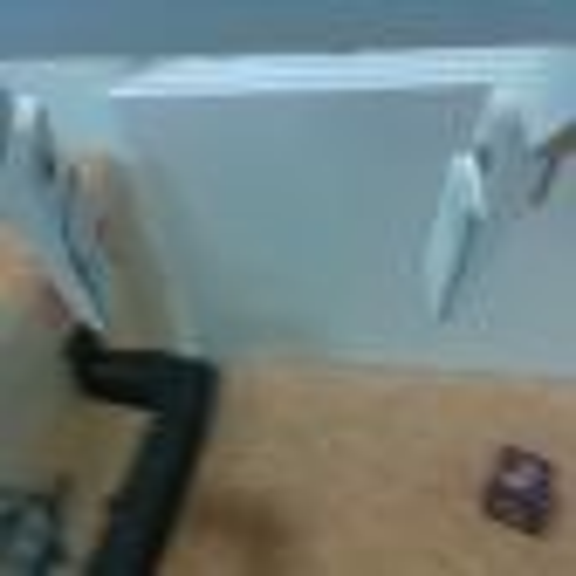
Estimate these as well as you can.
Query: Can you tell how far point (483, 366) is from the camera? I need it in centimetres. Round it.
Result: 58 centimetres
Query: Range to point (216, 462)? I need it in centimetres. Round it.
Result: 54 centimetres
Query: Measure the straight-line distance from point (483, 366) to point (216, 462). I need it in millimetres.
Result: 223 millimetres
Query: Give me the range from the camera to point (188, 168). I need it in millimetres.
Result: 516 millimetres
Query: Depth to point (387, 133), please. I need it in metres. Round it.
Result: 0.47 metres
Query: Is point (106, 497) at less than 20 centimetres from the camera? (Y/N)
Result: N
